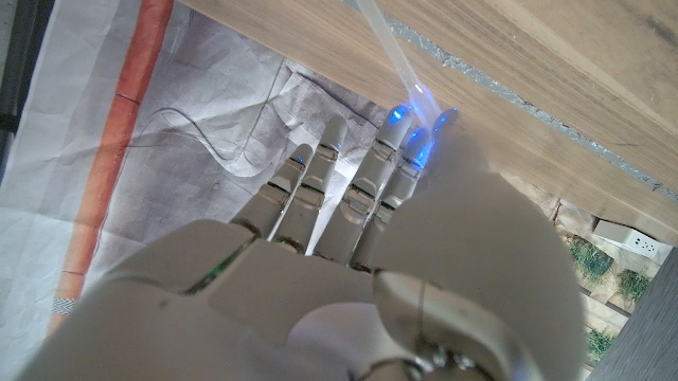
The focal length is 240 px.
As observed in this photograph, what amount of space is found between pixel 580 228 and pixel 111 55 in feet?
3.738

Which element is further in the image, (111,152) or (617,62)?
(111,152)

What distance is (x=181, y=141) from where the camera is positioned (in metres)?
0.434

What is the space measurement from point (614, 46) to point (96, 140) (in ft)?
2.132

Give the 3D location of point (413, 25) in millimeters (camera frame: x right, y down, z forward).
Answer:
(62, -140, 207)

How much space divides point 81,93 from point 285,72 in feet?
1.095

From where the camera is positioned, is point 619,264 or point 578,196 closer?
point 578,196

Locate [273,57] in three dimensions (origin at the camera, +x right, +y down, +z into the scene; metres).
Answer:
(-0.129, -0.242, 0.436)

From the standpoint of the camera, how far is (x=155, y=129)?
1.392 ft

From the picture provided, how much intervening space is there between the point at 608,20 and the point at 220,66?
1.607 feet

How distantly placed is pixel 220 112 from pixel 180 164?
117mm

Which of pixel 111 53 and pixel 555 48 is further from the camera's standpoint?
pixel 111 53

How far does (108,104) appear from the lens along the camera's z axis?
40.0 cm

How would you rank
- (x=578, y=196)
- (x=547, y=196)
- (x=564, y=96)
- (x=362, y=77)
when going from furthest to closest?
(x=547, y=196) > (x=578, y=196) > (x=362, y=77) > (x=564, y=96)

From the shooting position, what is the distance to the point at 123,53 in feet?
1.288

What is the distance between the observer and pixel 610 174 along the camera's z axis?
34.5 cm

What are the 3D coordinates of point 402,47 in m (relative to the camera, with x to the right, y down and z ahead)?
(0.062, -0.147, 0.247)

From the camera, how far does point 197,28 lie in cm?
40.9

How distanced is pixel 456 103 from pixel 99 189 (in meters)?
0.609

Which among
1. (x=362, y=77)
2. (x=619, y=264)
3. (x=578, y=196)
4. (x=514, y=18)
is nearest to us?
(x=514, y=18)

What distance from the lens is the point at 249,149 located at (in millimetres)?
456

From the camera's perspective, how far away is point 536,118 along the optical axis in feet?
0.901

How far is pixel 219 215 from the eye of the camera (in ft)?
1.524
